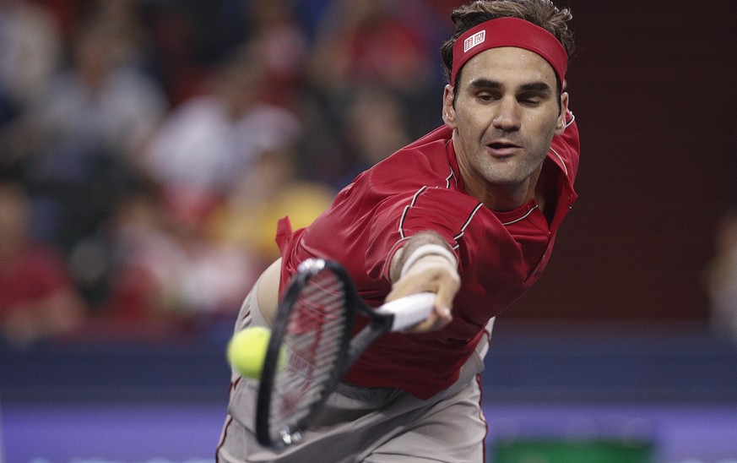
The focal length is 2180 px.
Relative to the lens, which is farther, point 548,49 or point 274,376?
point 548,49

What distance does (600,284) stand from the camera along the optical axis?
20781mm

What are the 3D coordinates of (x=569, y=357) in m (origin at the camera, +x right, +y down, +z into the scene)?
(1.31, 0.82, 14.17)

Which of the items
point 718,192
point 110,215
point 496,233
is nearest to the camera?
point 496,233

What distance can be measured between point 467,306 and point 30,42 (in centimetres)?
1216

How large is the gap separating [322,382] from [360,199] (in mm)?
1400

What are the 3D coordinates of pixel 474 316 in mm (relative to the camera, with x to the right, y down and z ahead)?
(349, 278, 7141)

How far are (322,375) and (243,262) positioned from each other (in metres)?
10.4

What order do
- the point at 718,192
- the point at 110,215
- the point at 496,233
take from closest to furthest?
the point at 496,233, the point at 110,215, the point at 718,192

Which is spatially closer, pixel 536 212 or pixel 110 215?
pixel 536 212

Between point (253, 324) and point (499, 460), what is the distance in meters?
2.93

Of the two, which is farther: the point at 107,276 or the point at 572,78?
the point at 572,78

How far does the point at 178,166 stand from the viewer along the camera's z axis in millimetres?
17609

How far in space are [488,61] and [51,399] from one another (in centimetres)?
780

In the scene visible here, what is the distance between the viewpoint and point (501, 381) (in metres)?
14.2

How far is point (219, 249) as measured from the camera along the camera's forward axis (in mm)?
16203

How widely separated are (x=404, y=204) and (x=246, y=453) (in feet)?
6.74

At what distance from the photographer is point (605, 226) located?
2094 centimetres

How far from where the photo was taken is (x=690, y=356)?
46.4 feet

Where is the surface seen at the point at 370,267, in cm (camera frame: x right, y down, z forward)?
(0, 10, 632)

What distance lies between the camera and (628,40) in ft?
70.2

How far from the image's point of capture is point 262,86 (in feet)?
59.0

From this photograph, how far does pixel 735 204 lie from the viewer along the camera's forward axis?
20766 mm
